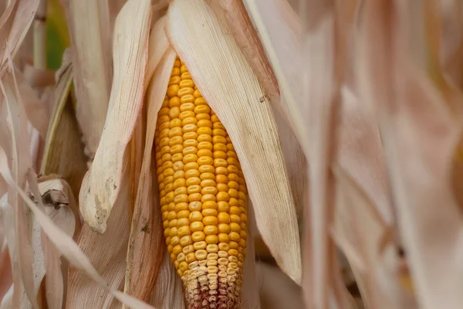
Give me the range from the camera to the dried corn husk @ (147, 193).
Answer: The camera is 432 millimetres from the dried corn husk @ (147, 193).
